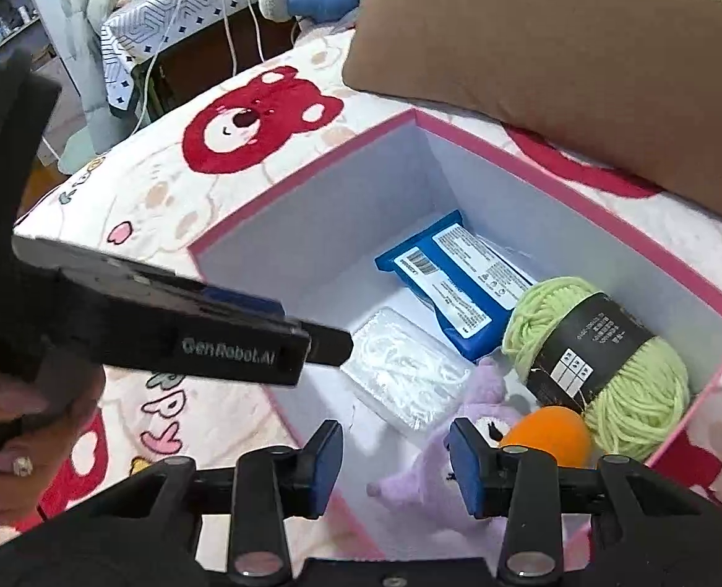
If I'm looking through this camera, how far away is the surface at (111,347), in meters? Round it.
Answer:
Approximately 0.11 m.
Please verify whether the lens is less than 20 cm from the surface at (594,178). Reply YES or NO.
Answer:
NO.
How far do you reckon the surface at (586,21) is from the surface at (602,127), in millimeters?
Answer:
Best guess: 97 mm.
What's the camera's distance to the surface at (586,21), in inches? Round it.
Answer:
Close to 12 in.
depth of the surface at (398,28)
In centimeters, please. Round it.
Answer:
The surface at (398,28) sits about 48 cm away.
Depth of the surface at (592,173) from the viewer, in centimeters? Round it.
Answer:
Its depth is about 38 cm.
